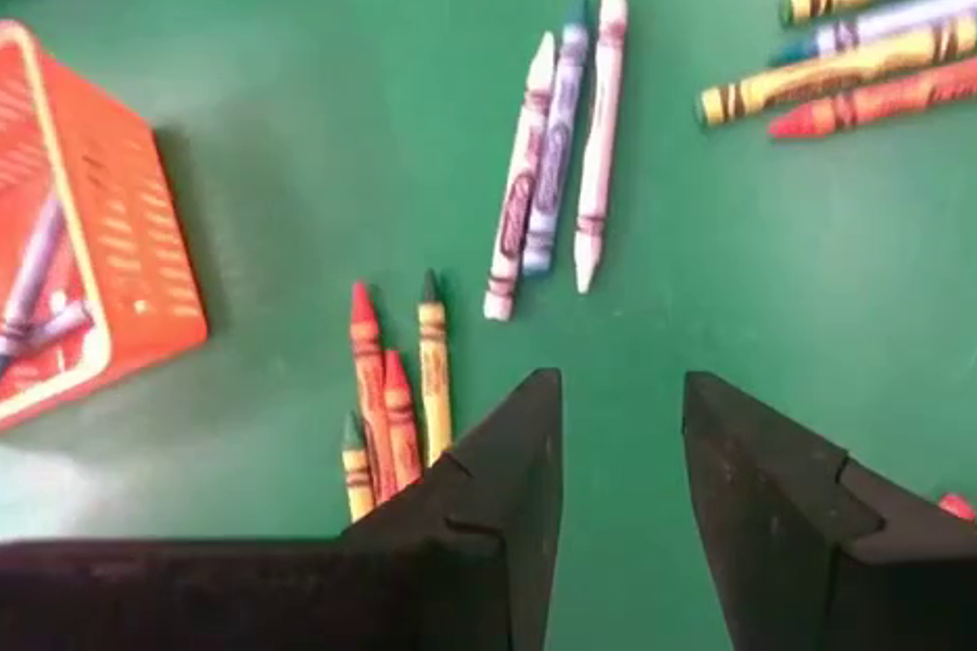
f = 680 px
- Suppose a fan blew on the orange basket at (x=7, y=132) from the side that faces away from the centre of the picture. Which way would it get pushed, right or left?
= right
- Trimming the picture from its left side, which would disappear sooner: the orange crayon at (x=364, y=330) or the yellow-green crayon at (x=800, y=80)?
= the orange crayon
- With a horizontal ruler's zero at the left edge of the photo, which has the smaller reading, the orange crayon at (x=364, y=330) or the yellow-green crayon at (x=800, y=80)?
= the orange crayon
- Before grasping, the arm should get the orange basket at (x=7, y=132) into the image centre. Should the camera yaw right or left?
= left
